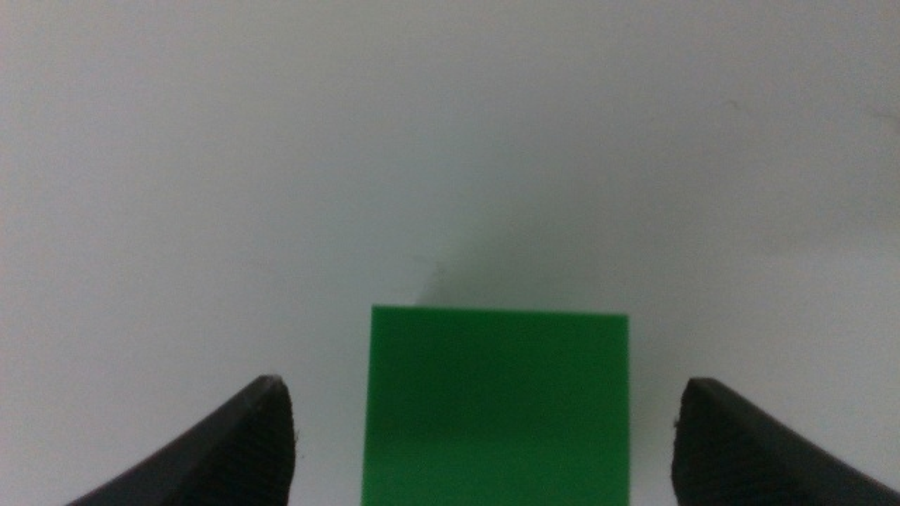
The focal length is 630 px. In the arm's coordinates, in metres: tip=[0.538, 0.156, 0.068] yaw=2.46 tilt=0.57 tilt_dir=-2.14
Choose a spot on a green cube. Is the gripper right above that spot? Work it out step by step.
Green cube: at (497, 405)
Spot straight below the gripper: (482, 424)
Offset right in the image ≈ 0.003 m
Offset up in the image ≈ 0.004 m
Image right, in the arm's axes = (cos(yaw), sin(yaw)) = (cos(2.46), sin(2.46)) = (-0.777, 0.630)
Image up, in the arm's axes = (-sin(yaw), cos(yaw)) = (-0.630, -0.777)
Move = offset right × image right + offset up × image up = 0.003 × (-0.777, 0.630) + 0.004 × (-0.630, -0.777) = (-0.005, -0.001) m
Goal = tip + move = (0.538, 0.156) + (-0.005, -0.001) = (0.533, 0.155) m
Distance to move = √((-0.005)² + (-0.001)²) = 0.005 m
Lined up (within 0.02 m)? 0.005 < 0.02, so yes
